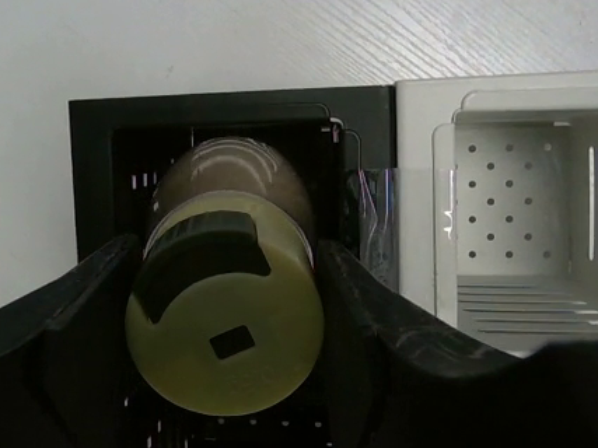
Which one is less deep in the scene, the cream-white bottle at 223,336 or point 214,7?
Answer:
the cream-white bottle at 223,336
At what distance from the camera does point 53,115 appear?
Answer:
308 mm
Where along the depth axis is point 109,438, counting from the camera?
Answer:
111 mm
What's the depth of point 284,2 in this frame?
Answer:
292 mm
